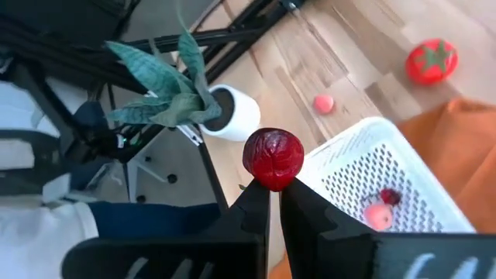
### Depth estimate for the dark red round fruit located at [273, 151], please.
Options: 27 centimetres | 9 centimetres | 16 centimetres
9 centimetres

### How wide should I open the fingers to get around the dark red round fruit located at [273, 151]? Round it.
2 centimetres

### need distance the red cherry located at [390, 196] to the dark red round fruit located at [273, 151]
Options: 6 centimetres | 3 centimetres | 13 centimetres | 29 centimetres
29 centimetres

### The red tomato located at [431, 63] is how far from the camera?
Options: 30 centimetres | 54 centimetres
30 centimetres

